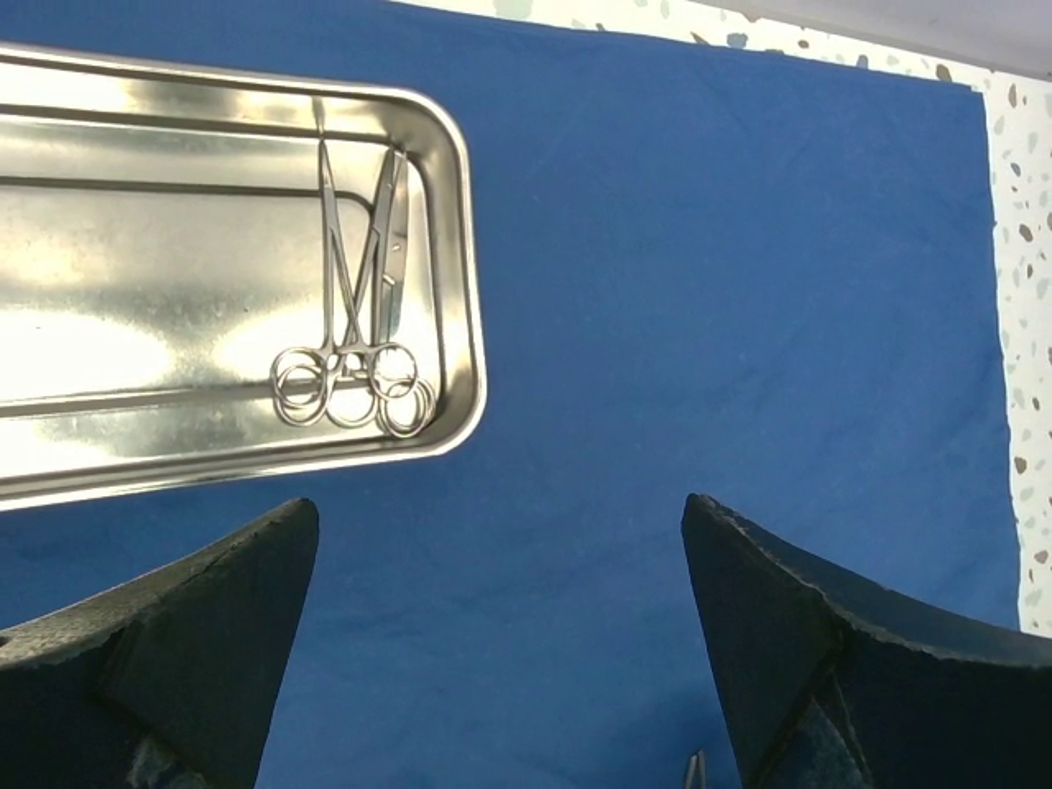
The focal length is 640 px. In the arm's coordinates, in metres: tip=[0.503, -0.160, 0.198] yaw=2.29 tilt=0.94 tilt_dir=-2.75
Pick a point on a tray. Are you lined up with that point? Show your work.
Tray: at (161, 234)
Going straight down, the gripper lands at: (384, 466)
Error right in the image ≈ -0.089 m
Error up in the image ≈ 0.098 m
Image right, in the arm's axes = (cos(yaw), sin(yaw)) = (cos(2.29), sin(2.29)) = (-0.659, 0.752)
Image up, in the arm's axes = (-sin(yaw), cos(yaw)) = (-0.752, -0.659)
Move = error right × image right + error up × image up = -0.089 × (-0.659, 0.752) + 0.098 × (-0.752, -0.659) = (-0.015, -0.132) m
New position = tip + move = (0.503, -0.160) + (-0.015, -0.132) = (0.488, -0.292) m
Distance to move = √((-0.015)² + (-0.132)²) = 0.133 m
Lined up (within 0.02 m)? 0.133 ≥ 0.02, so no
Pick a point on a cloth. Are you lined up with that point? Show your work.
Cloth: at (735, 255)
Going straight down, the gripper lands at: (384, 466)
Error right in the image ≈ 0.228 m
Error up in the image ≈ 0.126 m
Image right, in the arm's axes = (cos(yaw), sin(yaw)) = (cos(2.29), sin(2.29)) = (-0.659, 0.752)
Image up, in the arm's axes = (-sin(yaw), cos(yaw)) = (-0.752, -0.659)
Move = error right × image right + error up × image up = 0.228 × (-0.659, 0.752) + 0.126 × (-0.752, -0.659) = (-0.245, 0.088) m
New position = tip + move = (0.503, -0.160) + (-0.245, 0.088) = (0.258, -0.072) m
Distance to move = √((-0.245)² + 0.088²) = 0.260 m
Lined up (within 0.02 m)? 0.260 ≥ 0.02, so no
